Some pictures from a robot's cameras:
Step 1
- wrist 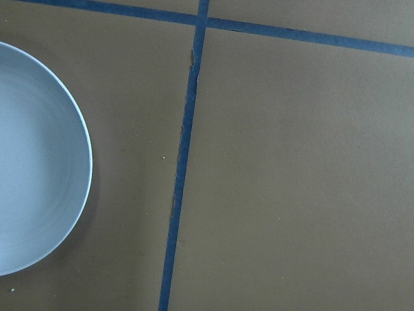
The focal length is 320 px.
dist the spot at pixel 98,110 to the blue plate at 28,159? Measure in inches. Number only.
3.4

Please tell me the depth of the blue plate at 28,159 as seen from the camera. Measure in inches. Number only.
12.5

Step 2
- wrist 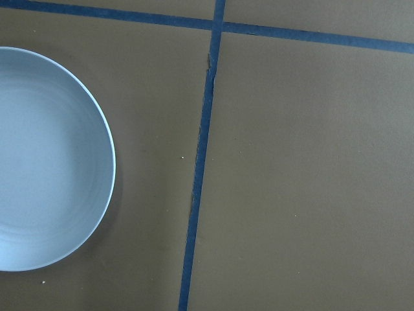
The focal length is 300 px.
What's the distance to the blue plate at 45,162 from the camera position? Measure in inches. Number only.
12.7

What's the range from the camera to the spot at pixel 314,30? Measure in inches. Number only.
12.1

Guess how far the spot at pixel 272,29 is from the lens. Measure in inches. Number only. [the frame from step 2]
12.1

